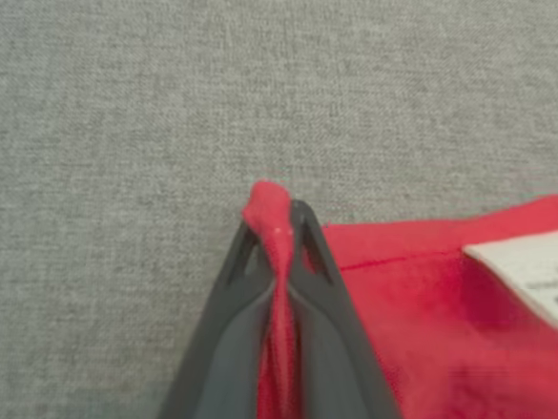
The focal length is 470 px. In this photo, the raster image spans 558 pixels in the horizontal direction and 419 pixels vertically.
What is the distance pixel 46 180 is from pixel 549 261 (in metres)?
0.112

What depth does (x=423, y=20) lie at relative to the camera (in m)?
0.139

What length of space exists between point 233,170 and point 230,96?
2.1cm

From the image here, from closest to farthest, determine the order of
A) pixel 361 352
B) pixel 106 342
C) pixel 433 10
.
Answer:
pixel 361 352, pixel 106 342, pixel 433 10

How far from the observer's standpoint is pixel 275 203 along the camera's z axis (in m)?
0.103

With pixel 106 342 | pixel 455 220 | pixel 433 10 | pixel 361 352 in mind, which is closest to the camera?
pixel 361 352

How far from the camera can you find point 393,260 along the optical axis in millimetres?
107

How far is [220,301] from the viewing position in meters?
0.079

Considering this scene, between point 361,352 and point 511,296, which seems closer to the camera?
point 361,352

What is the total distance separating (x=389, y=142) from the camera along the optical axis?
119mm

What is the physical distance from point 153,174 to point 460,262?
0.241 feet

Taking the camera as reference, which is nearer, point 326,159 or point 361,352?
point 361,352

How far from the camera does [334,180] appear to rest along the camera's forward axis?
113 mm

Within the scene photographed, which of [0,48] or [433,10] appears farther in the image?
[433,10]

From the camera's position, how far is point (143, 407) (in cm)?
8.9

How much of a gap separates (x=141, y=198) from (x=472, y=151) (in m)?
0.084

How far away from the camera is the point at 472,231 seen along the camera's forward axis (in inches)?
4.41

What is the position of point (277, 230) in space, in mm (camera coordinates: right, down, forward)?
(0, 4, 97)

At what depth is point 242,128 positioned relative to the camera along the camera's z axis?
116 millimetres

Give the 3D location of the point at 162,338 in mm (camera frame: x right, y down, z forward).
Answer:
(-23, 26, 94)

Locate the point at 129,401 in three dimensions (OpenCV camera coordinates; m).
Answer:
(-0.028, 0.036, 0.089)

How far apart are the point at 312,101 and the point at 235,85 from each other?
0.81 inches
